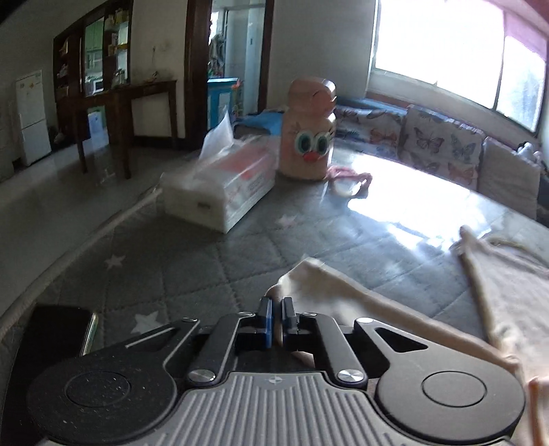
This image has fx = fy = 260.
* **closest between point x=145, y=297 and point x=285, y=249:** point x=145, y=297
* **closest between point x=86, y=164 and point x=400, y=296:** point x=400, y=296
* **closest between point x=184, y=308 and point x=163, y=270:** point x=184, y=308
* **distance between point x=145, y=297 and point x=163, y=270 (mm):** 33
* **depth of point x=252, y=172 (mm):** 278
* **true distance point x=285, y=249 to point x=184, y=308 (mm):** 113
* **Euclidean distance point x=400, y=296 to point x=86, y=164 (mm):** 3223
